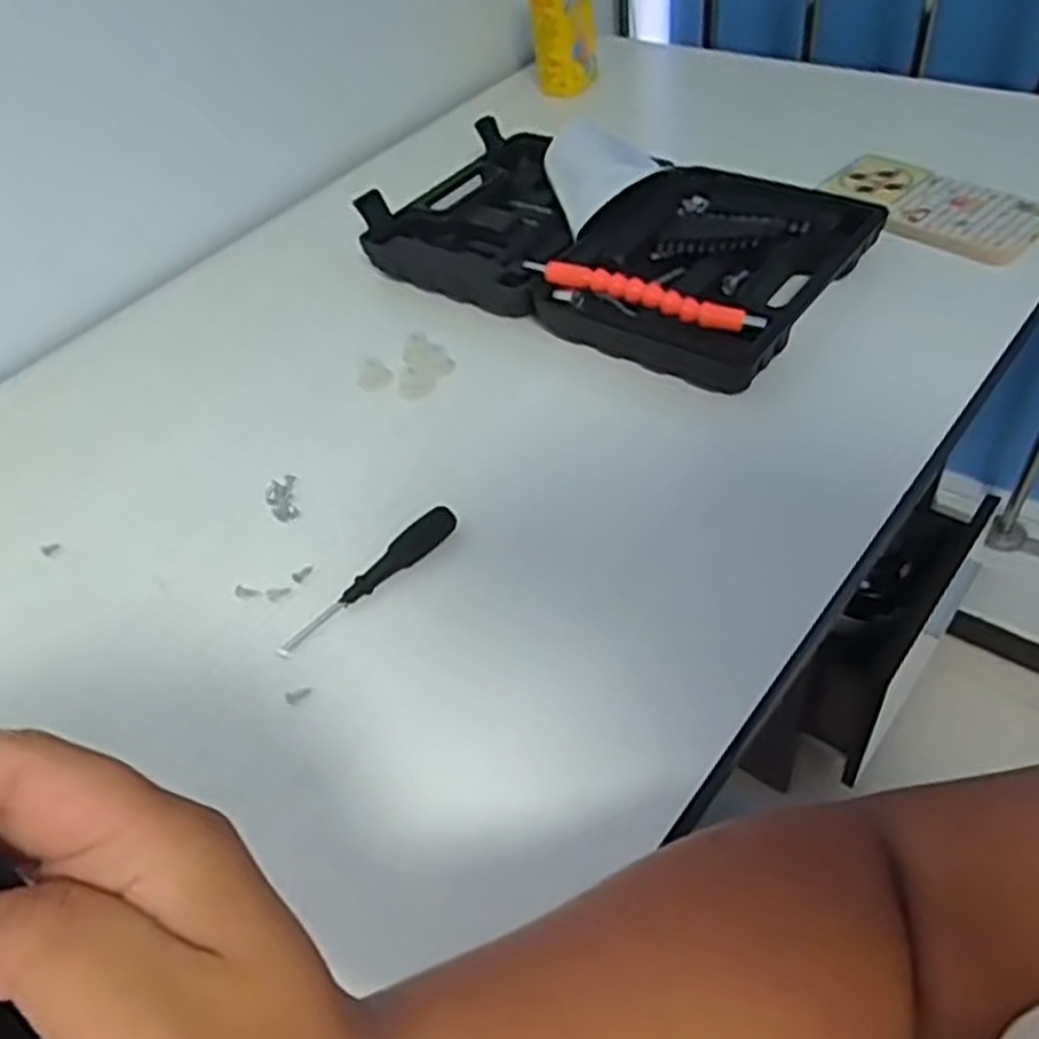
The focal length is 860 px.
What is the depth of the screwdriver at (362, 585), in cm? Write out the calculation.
Edge pixels: (280, 655), (452, 511)
True size across the view: about 12.1 cm
Size in pixels = sqrt((452 - 280)^2 + (655 - 511)^2) = 224 px
Distance from the camera = focal length * true size / size in pixels = 860 * 12.1 / 224 = 46.5 cm
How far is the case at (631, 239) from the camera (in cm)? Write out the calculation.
Edge pixels: (354, 199), (812, 300)
True size across the view: about 35.2 cm
Size in pixels = sqrt((812 - 354)^2 + (300 - 199)^2) = 469 px
Distance from the camera = focal length * true size / size in pixels = 860 * 35.2 / 469 = 64.5 cm
